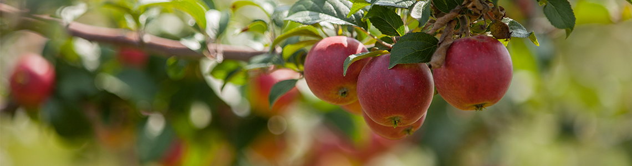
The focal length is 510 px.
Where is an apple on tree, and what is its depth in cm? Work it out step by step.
Position in the image: (395, 91)
Opposite edges: (357, 87), (432, 96)
Apparent size = sqrt((432 - 357)^2 + (96 - 87)^2) = 76 px
Real size: about 7.2 cm
Distance from the camera = focal length * real size / apparent size = 510 * 7.2 / 76 = 48.3 cm
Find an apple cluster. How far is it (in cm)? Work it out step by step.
Position in the image: (407, 83)
Opposite edges: (307, 84), (510, 79)
Apparent size = sqrt((510 - 307)^2 + (84 - 79)^2) = 203 px
Real size: about 19.5 cm
Distance from the camera = focal length * real size / apparent size = 510 * 19.5 / 203 = 49.0 cm
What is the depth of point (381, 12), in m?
0.529
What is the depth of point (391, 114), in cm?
49.2
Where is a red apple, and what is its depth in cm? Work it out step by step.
Position in the image: (474, 73)
Opposite edges: (445, 99), (504, 46)
Apparent size = sqrt((504 - 445)^2 + (99 - 46)^2) = 79 px
Real size: about 7.1 cm
Distance from the camera = focal length * real size / apparent size = 510 * 7.1 / 79 = 45.8 cm
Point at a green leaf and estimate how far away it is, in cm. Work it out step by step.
Position in the image: (298, 32)
Opposite edges: (274, 39), (317, 31)
Apparent size = sqrt((317 - 274)^2 + (39 - 31)^2) = 44 px
Real size: about 5.3 cm
Distance from the camera = focal length * real size / apparent size = 510 * 5.3 / 44 = 61.4 cm
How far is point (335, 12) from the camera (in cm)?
57.5
